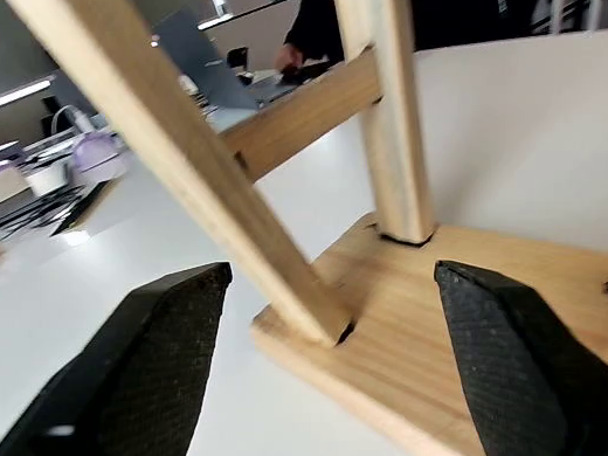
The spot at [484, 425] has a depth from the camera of 6.9 cm.
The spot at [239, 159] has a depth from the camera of 15.1 cm.
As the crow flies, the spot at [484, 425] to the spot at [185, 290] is 6.8 cm.
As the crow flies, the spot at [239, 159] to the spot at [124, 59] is 5.2 cm.
